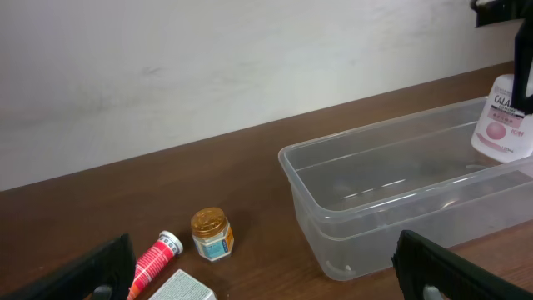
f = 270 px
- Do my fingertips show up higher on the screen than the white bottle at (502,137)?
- No.
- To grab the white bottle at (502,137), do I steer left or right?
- For the white bottle at (502,137), it's right.
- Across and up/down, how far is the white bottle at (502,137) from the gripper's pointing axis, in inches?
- Shift 11.4 in right and 2.3 in down.
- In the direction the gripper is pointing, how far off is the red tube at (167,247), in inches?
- Something like 6.2 in.
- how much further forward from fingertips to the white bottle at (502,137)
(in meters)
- 0.233 m more.
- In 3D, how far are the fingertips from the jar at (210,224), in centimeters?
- About 21.4 cm straight-line.
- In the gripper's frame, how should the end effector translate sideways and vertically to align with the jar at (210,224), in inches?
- Move 2.5 in left and 5.1 in down.
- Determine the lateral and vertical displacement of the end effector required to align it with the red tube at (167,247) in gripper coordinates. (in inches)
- Shift 4.5 in left and 6.4 in down.
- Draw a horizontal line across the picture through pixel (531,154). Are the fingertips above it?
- No.
